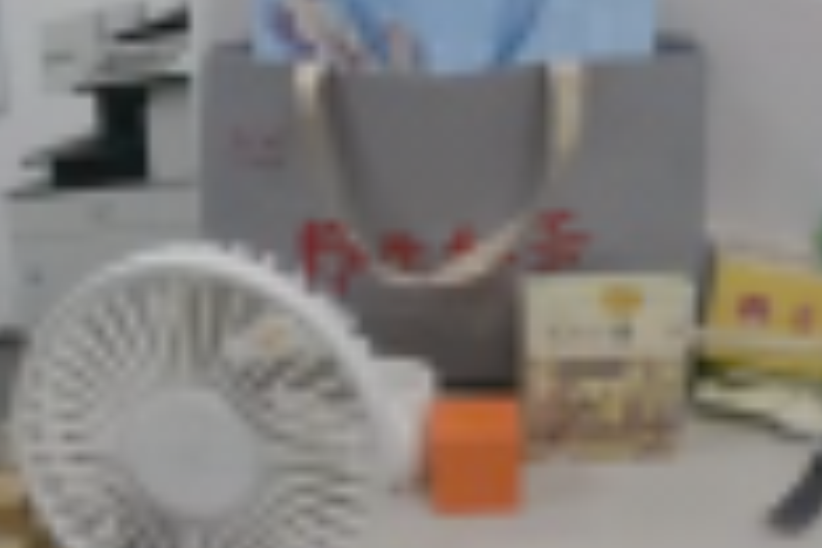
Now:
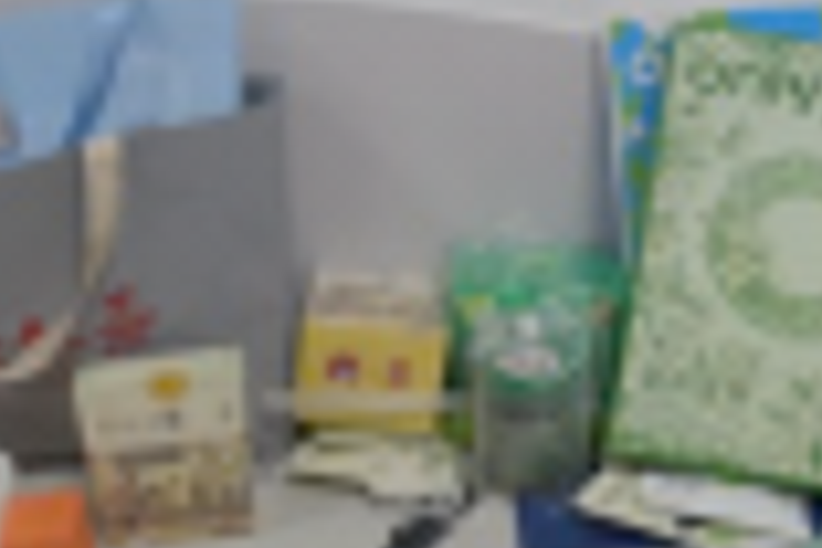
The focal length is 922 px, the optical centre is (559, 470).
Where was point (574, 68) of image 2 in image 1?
out of view
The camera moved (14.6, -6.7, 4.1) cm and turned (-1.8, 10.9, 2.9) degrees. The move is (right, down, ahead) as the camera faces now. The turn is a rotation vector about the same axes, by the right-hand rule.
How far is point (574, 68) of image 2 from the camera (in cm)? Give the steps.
Match in image 1: out of view, so can't triangulate
Estimated depth ≈ 60.3 cm
